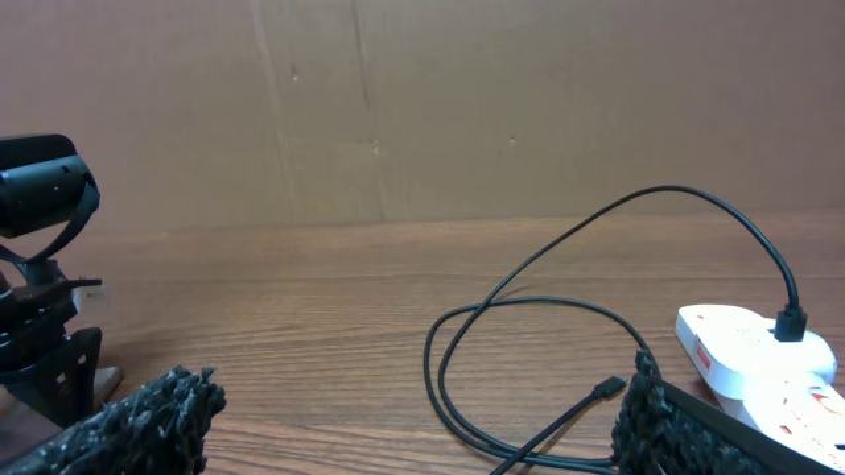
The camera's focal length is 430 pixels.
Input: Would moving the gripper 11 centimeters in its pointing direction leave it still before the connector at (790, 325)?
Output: Yes.
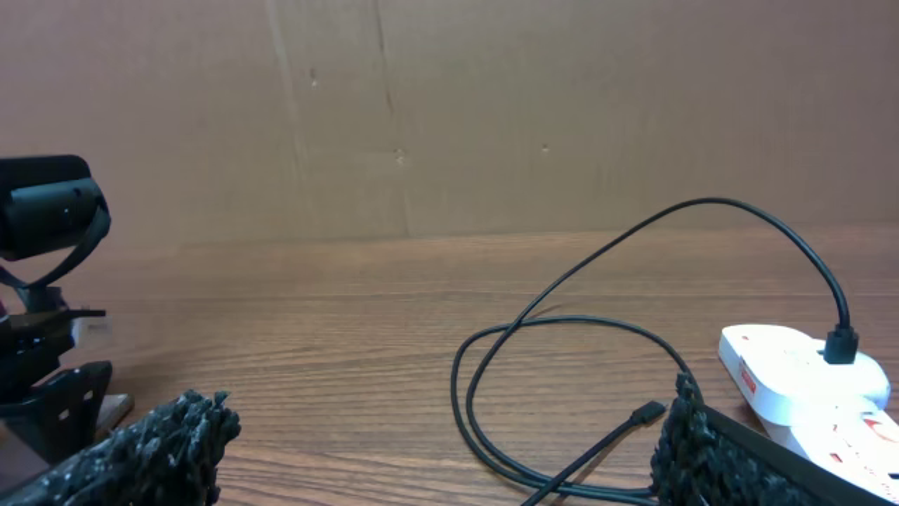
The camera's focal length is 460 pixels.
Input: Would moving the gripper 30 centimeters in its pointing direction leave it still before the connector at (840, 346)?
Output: No.
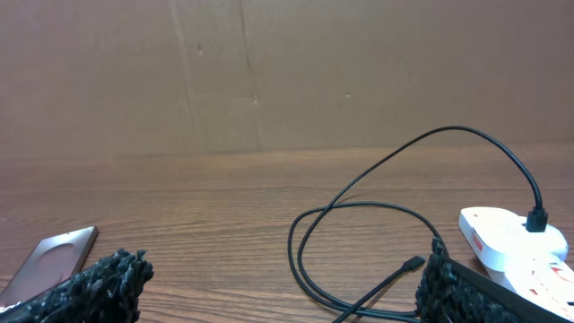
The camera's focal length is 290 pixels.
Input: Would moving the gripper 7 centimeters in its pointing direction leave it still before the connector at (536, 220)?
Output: Yes.
